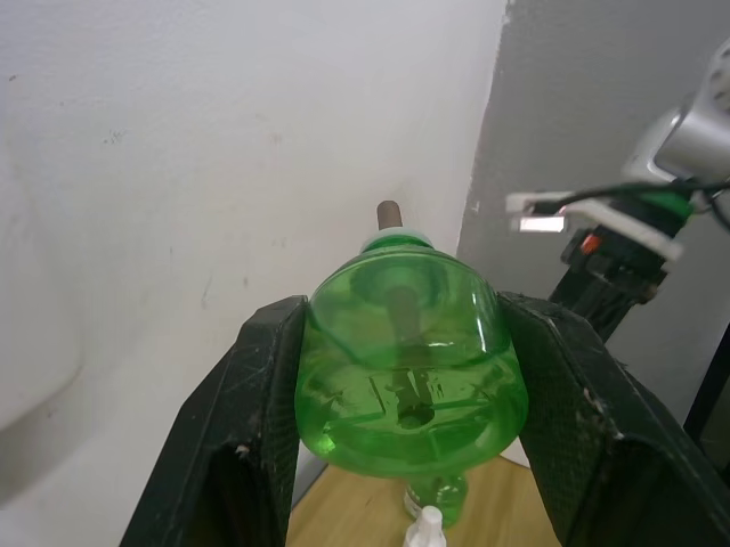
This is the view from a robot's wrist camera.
### Give the range difference of the spot at 311,202 relative to the spot at 306,302. Give it in centimetres. A rough figure will do.
Approx. 22 cm

### Give the range difference of the spot at 300,512 relative to the spot at 473,340. Give it in centimetres. A rough figure will do.
Approx. 26 cm

### Give the range difference of the spot at 463,517 relative to the spot at 408,401. Give it in centimetres. A rough figure will do.
Approx. 27 cm

### Length of the straight line joining the spot at 306,302 and the spot at 311,202 in centimetres? A rough figure will do.
Approx. 23 cm

### Where along the depth axis is the spot at 421,438, counting from the camera in centimetres? A rough figure will do.
Approx. 8 cm

### what is distance between the spot at 421,438 and the spot at 300,512
Give it in centimetres. A rough figure will do.
Approx. 31 cm

